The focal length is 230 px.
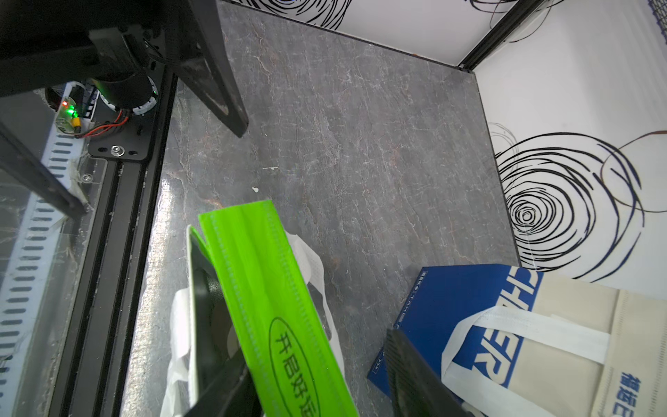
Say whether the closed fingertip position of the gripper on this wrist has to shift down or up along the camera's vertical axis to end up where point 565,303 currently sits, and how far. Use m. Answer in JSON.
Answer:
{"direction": "down", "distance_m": 0.037}

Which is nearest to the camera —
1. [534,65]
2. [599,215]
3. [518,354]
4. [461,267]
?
[518,354]

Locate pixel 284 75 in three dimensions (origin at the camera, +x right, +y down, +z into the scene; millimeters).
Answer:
(-84, -241, 457)

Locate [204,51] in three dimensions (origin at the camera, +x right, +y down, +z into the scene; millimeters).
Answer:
(-64, -76, 122)

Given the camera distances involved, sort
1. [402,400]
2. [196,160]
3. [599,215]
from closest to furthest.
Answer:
[402,400] < [196,160] < [599,215]

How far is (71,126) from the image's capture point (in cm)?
30.9

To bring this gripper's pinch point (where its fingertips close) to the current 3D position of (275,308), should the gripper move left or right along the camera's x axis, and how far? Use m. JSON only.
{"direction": "left", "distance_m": 0.019}

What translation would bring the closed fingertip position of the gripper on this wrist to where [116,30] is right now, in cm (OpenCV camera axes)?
(-12.2, -14.6, 3.8)

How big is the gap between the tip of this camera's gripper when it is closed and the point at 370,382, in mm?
335

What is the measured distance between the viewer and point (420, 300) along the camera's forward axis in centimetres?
36.6

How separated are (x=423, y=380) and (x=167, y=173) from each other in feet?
1.31

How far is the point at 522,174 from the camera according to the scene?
55.6cm

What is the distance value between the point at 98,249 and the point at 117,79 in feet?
0.68

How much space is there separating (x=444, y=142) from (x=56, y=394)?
0.72m

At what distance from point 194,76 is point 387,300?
387 mm

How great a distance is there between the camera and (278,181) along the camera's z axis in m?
0.40

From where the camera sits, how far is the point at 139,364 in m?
0.28

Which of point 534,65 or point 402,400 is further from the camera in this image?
point 534,65

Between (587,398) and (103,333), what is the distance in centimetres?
48.6

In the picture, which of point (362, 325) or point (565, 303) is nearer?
point (565, 303)

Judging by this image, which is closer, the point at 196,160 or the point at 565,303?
the point at 565,303

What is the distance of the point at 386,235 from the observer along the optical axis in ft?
1.42

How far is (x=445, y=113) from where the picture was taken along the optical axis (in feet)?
1.87

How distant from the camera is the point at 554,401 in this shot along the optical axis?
19.2 cm

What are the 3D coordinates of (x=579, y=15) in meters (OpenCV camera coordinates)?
(0.517, -0.367, 0.478)

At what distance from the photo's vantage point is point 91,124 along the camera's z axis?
32.7cm

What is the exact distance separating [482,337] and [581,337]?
76 millimetres
